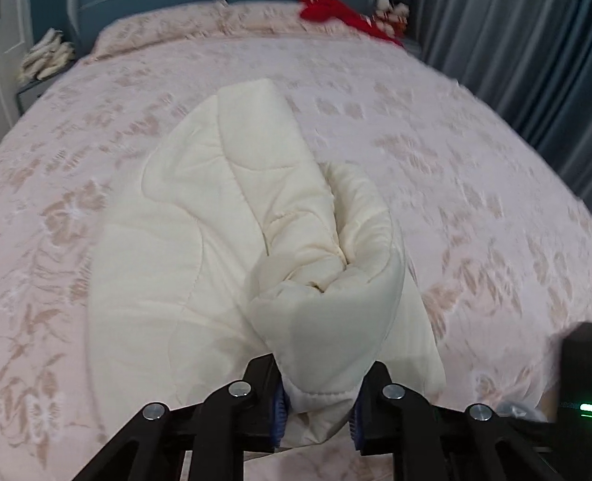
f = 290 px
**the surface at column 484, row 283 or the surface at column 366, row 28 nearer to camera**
surface at column 484, row 283

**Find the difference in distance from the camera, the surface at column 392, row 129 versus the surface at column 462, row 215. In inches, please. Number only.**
6

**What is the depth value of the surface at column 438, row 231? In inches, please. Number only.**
15

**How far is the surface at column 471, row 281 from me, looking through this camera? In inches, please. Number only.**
13

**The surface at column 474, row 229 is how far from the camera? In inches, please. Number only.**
16

